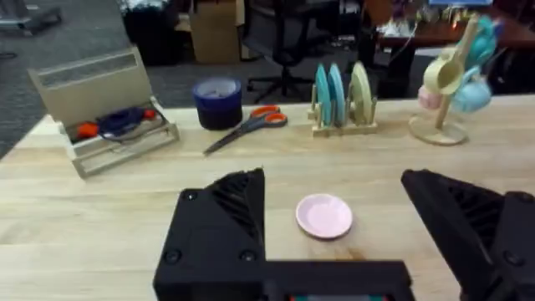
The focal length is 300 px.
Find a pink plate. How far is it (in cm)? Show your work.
Location: (323, 216)
Endpoints: (296, 216), (351, 216)
Size in the image = 351 - 296 = 55 px
Actual size ~ 7.8 cm
Distance from the camera = focal length * actual size / size in the image = 300 * 7.8 / 55 = 42.5 cm
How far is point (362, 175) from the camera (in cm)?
51.0
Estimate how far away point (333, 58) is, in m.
3.116
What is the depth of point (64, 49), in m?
3.638
